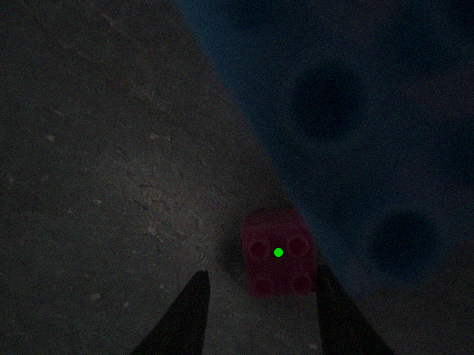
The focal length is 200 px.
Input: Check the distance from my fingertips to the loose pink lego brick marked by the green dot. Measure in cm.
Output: 2.2 centimetres
